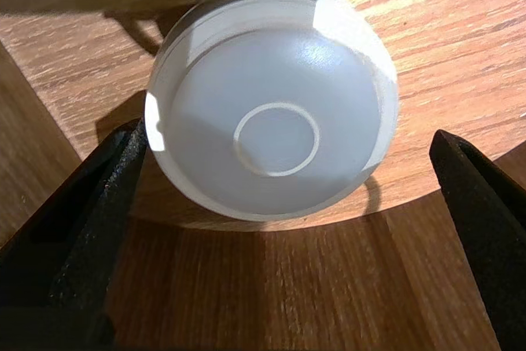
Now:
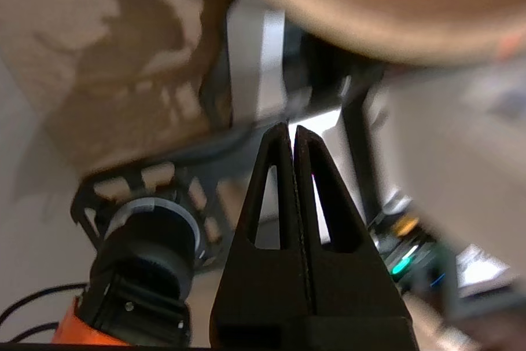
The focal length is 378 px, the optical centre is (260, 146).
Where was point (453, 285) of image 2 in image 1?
out of view
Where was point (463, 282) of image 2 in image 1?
out of view
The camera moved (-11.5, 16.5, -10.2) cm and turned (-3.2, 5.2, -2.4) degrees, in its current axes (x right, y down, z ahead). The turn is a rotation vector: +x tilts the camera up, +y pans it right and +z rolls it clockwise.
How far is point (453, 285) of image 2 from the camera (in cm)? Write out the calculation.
Match in image 1: out of view, so can't triangulate
Depth ≈ 41.6 cm
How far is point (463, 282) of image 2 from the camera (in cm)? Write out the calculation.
Match in image 1: out of view, so can't triangulate
Depth ≈ 41.6 cm
